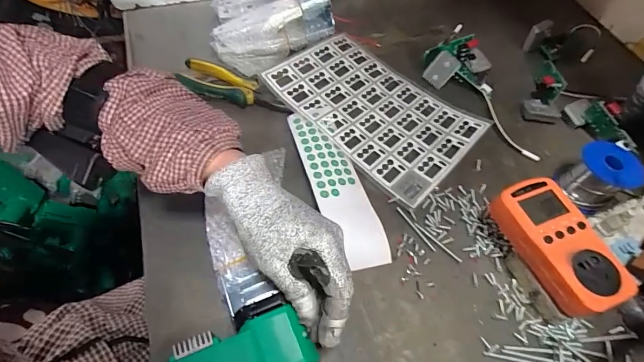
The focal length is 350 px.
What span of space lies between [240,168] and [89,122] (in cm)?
14.0

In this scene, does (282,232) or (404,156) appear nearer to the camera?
(282,232)

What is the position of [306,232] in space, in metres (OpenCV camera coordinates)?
(-0.012, 0.040, 0.270)

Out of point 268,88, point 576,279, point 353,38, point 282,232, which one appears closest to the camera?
point 282,232

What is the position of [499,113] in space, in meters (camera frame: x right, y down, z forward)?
(0.252, -0.095, 0.498)

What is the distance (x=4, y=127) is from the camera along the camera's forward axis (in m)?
0.278

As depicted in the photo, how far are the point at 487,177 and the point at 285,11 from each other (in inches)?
14.09

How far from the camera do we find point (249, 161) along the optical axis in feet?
0.982

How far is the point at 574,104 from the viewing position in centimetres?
49.4

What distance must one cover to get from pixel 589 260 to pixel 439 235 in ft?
0.439

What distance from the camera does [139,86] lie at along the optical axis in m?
0.298

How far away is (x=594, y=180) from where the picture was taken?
0.397 meters

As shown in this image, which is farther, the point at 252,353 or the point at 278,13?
the point at 278,13

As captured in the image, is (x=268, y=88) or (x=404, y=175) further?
(x=268, y=88)

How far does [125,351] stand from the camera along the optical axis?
471mm

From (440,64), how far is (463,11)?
0.646 ft

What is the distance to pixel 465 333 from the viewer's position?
0.340 m

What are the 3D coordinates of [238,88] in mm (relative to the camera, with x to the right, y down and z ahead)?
(-110, -121, 463)

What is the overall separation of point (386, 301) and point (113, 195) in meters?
0.869

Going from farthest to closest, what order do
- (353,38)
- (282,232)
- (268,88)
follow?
(353,38) → (268,88) → (282,232)

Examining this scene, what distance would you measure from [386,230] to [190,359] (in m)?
0.227

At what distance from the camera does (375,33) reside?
1.865 ft

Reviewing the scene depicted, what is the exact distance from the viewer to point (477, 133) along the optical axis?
1.507ft
